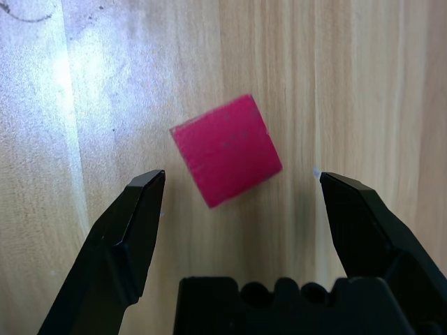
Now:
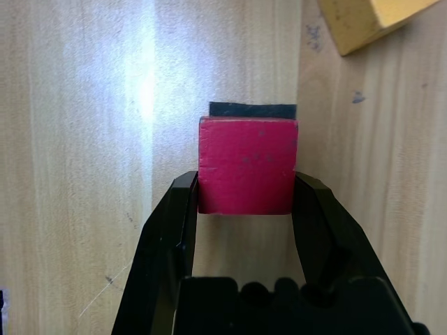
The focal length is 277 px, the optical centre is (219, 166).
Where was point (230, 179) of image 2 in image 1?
moved
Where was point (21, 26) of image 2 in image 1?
out of view
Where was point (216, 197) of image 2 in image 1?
moved
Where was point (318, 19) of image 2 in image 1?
out of view
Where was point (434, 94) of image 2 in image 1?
out of view
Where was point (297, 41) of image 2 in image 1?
out of view
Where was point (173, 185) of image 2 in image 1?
on the gripper
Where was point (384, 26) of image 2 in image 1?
out of view
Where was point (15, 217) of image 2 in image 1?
out of view
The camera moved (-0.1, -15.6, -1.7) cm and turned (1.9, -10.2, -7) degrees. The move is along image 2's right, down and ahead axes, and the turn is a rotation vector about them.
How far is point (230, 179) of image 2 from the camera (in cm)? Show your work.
In image 1: it moved, so can't triangulate
Depth by eye ≈ 11.6 cm
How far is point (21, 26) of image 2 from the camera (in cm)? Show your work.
In image 1: out of view, so can't triangulate
Depth by eye ≈ 14.7 cm
